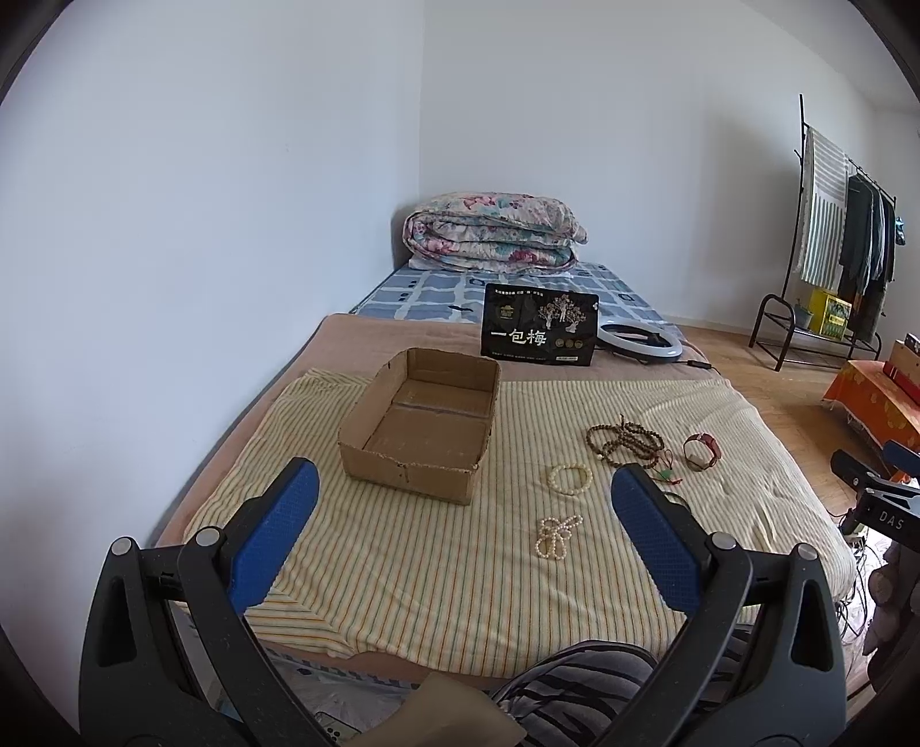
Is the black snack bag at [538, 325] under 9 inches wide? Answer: Yes.
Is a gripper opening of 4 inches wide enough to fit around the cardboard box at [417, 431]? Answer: No.
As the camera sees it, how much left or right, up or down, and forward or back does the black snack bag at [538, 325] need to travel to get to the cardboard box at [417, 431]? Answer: 8.5 inches left / 6.8 inches down / 7.7 inches back.
